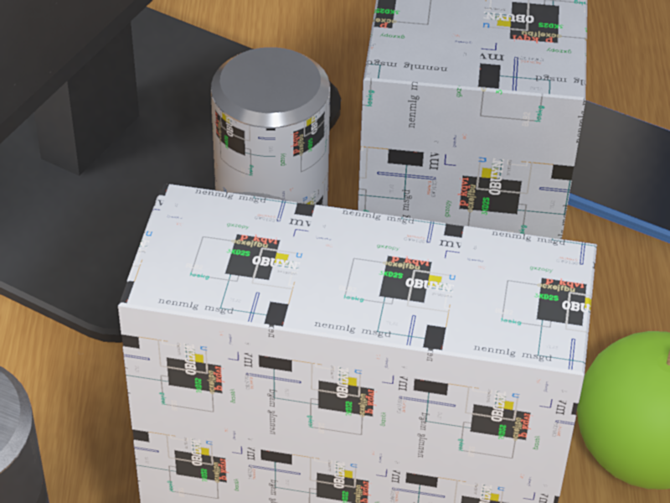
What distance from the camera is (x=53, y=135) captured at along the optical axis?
0.860m

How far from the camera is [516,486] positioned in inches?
22.99

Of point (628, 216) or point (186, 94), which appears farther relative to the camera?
point (186, 94)

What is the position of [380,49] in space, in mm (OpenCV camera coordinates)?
(19, -84, 689)

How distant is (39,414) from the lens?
0.775m

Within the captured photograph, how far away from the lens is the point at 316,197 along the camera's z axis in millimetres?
770

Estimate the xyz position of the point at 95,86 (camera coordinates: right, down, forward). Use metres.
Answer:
(-0.123, -0.084, 0.850)

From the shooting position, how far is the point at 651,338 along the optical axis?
28.88 inches

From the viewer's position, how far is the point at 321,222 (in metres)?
0.578

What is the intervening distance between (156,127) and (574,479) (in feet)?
0.993

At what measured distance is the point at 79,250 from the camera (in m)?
0.834

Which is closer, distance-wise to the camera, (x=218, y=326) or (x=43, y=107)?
(x=218, y=326)

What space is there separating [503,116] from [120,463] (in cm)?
23.8

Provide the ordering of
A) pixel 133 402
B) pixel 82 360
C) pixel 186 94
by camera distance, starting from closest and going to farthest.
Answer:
pixel 133 402 → pixel 82 360 → pixel 186 94

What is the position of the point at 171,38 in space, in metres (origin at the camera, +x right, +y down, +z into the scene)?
(-0.094, -0.122, 0.950)

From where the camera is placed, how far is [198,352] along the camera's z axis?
1.842ft

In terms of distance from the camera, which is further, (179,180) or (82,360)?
(179,180)

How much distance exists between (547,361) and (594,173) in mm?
361

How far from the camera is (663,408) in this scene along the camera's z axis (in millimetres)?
709

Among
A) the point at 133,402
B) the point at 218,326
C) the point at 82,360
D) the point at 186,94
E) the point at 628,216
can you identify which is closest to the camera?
the point at 218,326

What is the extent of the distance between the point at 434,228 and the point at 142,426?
12.7 centimetres

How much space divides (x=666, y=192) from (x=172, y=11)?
0.313 metres

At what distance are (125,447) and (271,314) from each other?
23.8 cm
